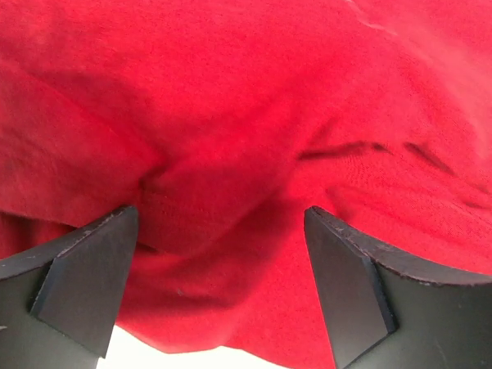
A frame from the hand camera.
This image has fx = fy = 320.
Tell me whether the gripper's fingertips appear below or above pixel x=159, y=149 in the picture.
The gripper's fingertips appear below pixel x=159, y=149 in the picture.
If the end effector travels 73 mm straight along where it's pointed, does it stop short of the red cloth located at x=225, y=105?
No.
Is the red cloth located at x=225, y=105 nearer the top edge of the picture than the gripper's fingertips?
Yes.
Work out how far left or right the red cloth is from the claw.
3 mm right, roughly.
